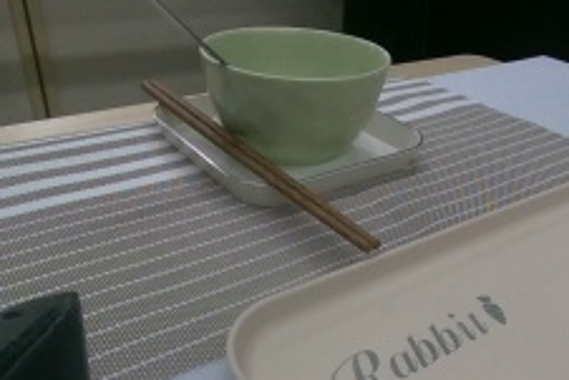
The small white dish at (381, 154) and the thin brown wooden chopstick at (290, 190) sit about 10.8 centimeters from each other.
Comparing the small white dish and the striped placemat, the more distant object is the small white dish.
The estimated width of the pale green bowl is 9.9 centimeters.
